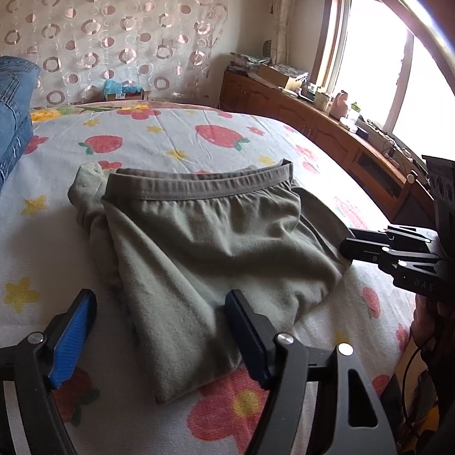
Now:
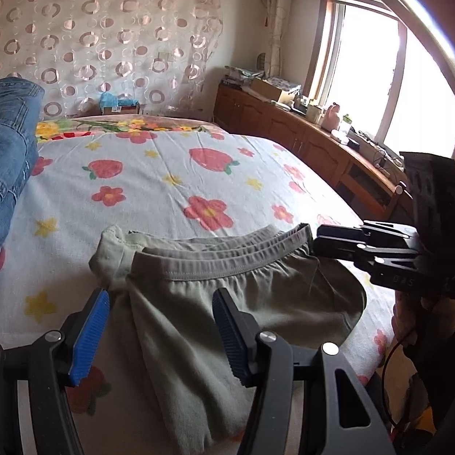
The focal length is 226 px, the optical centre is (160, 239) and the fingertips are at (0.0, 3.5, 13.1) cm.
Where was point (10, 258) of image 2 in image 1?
out of view
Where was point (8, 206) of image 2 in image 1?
out of view
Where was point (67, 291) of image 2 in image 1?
[51, 277]
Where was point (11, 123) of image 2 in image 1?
[0, 96]
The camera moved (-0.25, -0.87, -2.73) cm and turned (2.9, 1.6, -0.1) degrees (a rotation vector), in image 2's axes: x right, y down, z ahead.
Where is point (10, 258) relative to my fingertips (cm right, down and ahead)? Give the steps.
Match in image 1: out of view, so can't triangulate
Depth by eye ≈ 15.7 cm
Right of the camera ≈ -12.4 cm
Down from the camera ≈ 1.6 cm
From the fingertips = (right, down, depth) - fingertips = (-12.4, 1.6, 15.7) - (0.0, 3.5, 13.1) = (-12.4, -1.9, 2.6) cm
Between the fingers? no
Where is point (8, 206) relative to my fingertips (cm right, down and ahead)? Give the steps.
Match in image 1: out of view, so can't triangulate
Depth by eye ≈ 16.9 cm
Right of the camera ≈ -13.7 cm
Down from the camera ≈ -3.0 cm
From the fingertips = (right, down, depth) - fingertips = (-13.7, -3.0, 16.9) - (0.0, 3.5, 13.1) = (-13.7, -6.5, 3.8) cm
Between the fingers? no
